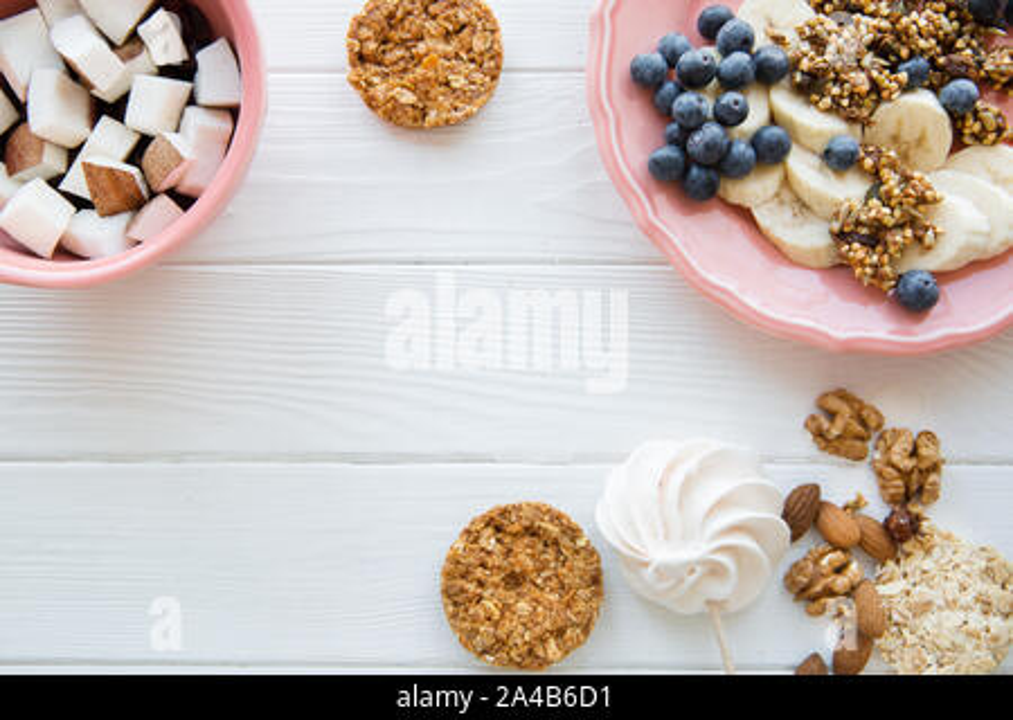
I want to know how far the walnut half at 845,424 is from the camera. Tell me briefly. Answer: It's 525 millimetres away.
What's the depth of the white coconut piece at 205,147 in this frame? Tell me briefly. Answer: It's roughly 494 millimetres from the lens.
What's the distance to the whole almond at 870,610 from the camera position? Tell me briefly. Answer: The whole almond at 870,610 sits about 518 millimetres away.
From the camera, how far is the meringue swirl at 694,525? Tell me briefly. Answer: Somewhere near 512 millimetres.
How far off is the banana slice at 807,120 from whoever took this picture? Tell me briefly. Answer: It's about 504 millimetres away.
